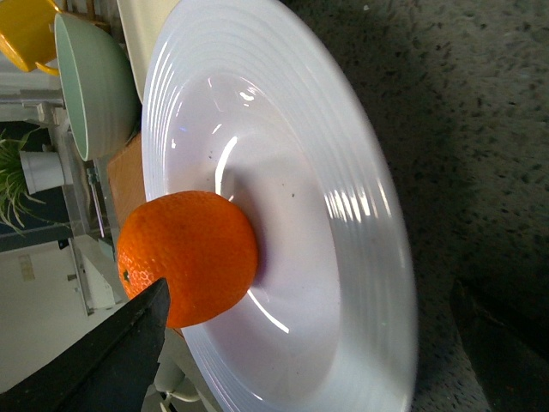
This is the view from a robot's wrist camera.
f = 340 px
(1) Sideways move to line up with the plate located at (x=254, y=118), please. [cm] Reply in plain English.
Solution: Lining my fingers up with the plate located at (x=254, y=118) takes a sideways move of 1.8 cm to the left.
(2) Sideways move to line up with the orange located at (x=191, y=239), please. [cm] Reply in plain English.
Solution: Lining my fingers up with the orange located at (x=191, y=239) takes a sideways move of 4.6 cm to the left.
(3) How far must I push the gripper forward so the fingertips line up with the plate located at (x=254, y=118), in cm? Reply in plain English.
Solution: The gripper's remaining advance to be level with the plate located at (x=254, y=118) is 8.1 cm.
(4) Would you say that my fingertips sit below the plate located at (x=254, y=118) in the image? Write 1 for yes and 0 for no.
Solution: 1.
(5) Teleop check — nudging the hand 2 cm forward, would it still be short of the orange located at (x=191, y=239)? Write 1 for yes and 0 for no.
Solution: 1
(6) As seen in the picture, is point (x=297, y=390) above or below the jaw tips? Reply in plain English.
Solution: Point (x=297, y=390) appears below the jaw tips in the picture.
